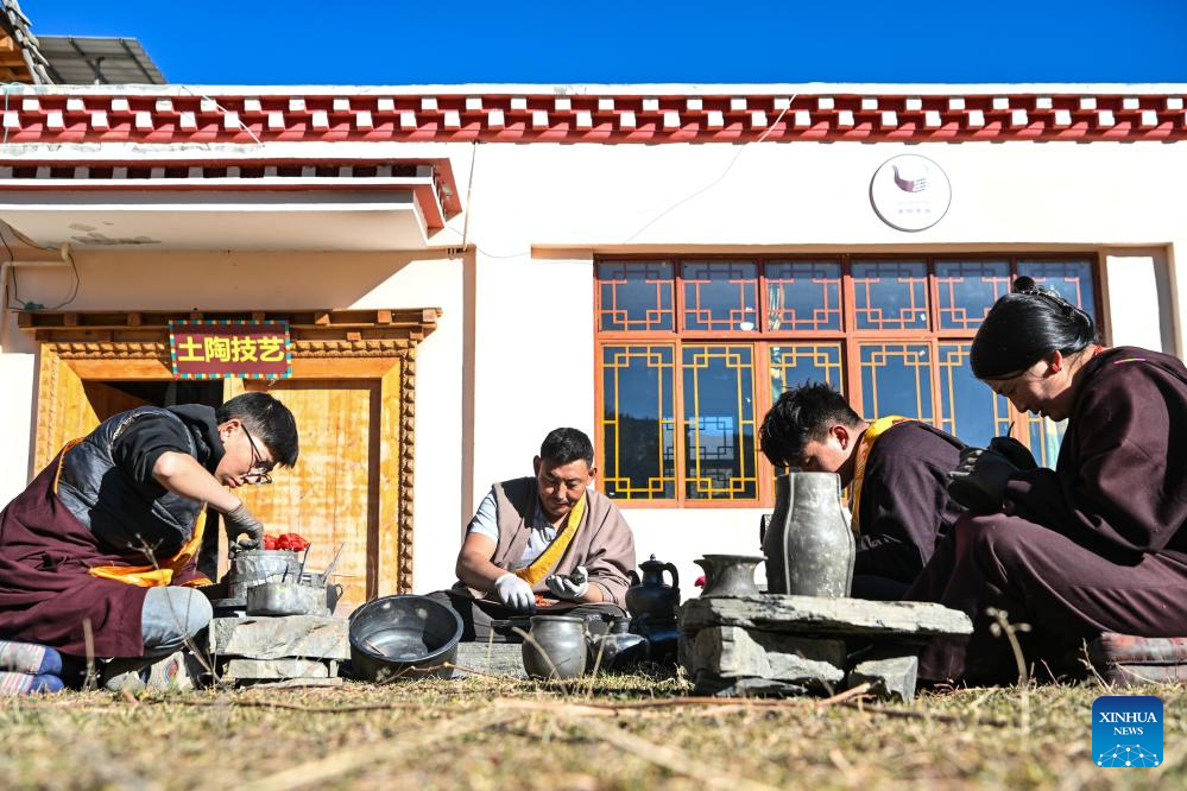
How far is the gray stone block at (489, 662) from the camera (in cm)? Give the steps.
Opposite edges: (454, 660), (523, 662)
Actual size ≈ 31.0 cm
Size in the image = sqrt((523 - 454)^2 + (662 - 660)^2) = 69 px
Focal length ≈ 1060 px
Depth = focal length * actual size / size in the image = 1060 * 31.0 / 69 = 476.2 cm
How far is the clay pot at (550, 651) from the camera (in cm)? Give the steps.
Opposite edges: (521, 647), (588, 647)
Actual size ≈ 26.8 cm
Size in the image = 588 - 521 = 67 px
Depth = focal length * actual size / size in the image = 1060 * 26.8 / 67 = 424.0 cm
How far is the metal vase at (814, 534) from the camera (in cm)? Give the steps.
Opposite edges: (809, 472), (809, 596)
Actual size ≈ 36.0 cm
Size in the image = 596 - 472 = 124 px
Depth = focal length * actual size / size in the image = 1060 * 36.0 / 124 = 307.7 cm
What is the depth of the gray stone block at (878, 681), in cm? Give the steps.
Opposite edges: (847, 679), (917, 679)
Actual size ≈ 18.7 cm
Size in the image = 917 - 847 = 70 px
Depth = focal length * actual size / size in the image = 1060 * 18.7 / 70 = 283.2 cm
